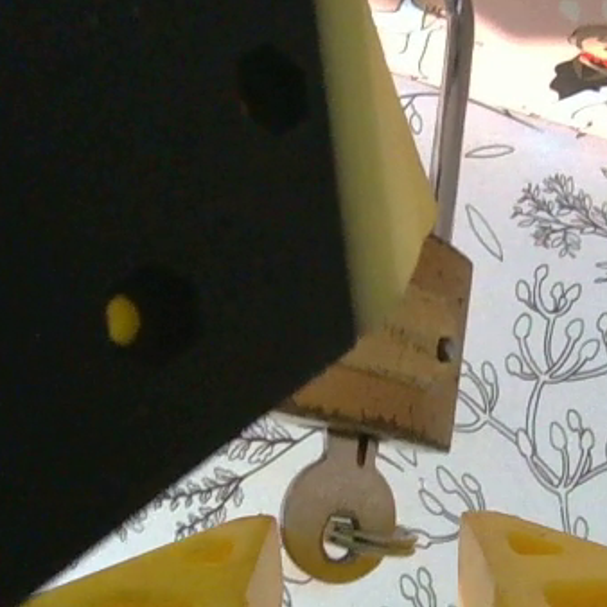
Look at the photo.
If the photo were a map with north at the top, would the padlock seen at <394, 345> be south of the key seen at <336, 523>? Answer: No.
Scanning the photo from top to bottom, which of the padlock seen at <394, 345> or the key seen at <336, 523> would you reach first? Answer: The padlock.
